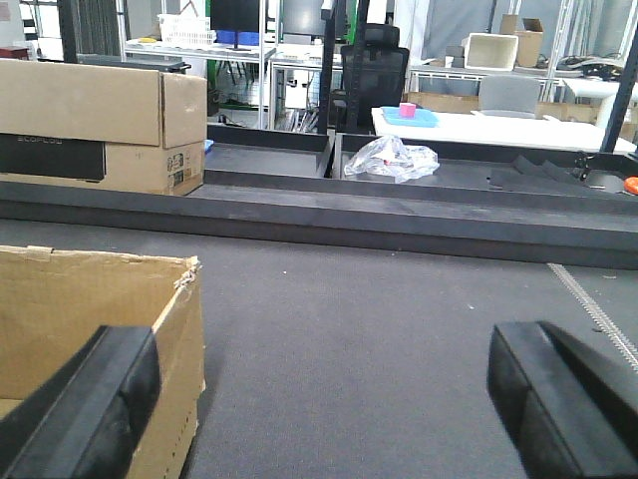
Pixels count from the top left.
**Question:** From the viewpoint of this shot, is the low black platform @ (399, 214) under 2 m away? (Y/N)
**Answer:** Y

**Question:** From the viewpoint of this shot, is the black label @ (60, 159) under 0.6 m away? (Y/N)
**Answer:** N

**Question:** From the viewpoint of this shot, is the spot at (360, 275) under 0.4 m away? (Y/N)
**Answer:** N

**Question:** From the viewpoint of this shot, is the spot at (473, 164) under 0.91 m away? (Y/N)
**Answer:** N

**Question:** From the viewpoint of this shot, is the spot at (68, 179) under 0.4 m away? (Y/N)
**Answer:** N

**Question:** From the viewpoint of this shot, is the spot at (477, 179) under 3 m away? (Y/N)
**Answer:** Y

